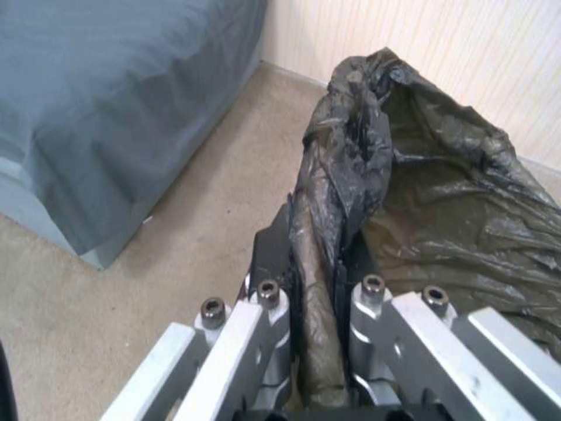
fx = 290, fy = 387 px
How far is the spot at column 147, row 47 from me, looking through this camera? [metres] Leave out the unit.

0.449

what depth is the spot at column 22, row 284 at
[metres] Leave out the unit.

0.536

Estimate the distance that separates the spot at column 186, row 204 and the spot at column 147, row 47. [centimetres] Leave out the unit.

29.9

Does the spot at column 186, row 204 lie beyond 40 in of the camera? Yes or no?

no

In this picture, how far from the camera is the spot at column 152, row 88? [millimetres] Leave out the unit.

453

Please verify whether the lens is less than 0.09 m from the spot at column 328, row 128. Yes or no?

no

